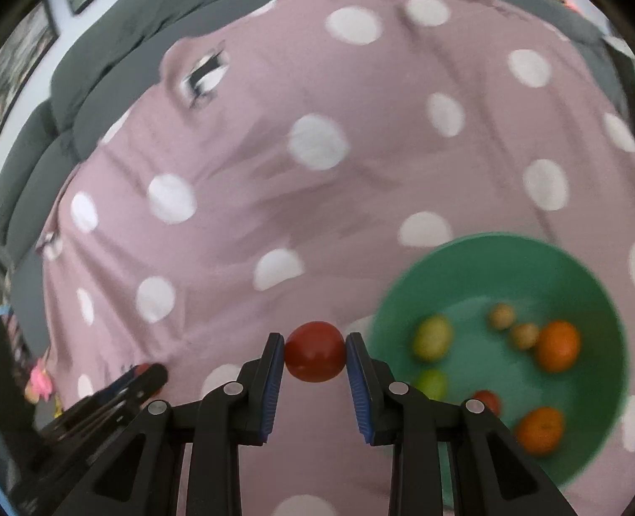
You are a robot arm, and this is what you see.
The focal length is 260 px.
range to point (274, 335):
11.4 centimeters
shallower of point (243, 269) and point (367, 429):
Point (367, 429)
lens-to-point (369, 473) distance:
14.5 centimeters
